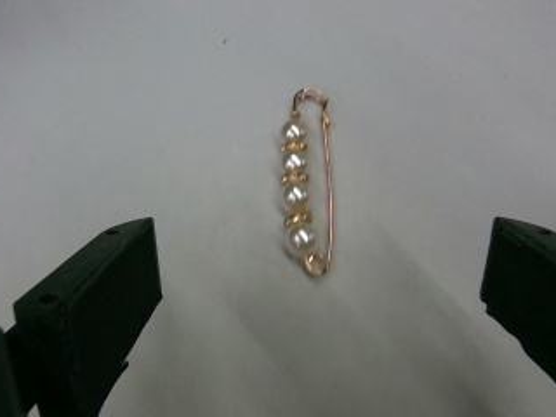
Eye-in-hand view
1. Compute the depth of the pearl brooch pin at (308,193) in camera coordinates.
Approx. 0.136 m
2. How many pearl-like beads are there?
Four
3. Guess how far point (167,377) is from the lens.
Approx. 0.116 m
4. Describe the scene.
A decorative gold-coloured safety pin with pearl-like beads lies on a plain white or pale grey surface. Two black gripper fingers reach in from the left and right edges of the view.
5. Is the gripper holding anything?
No, nothing is between its fingers' grip.
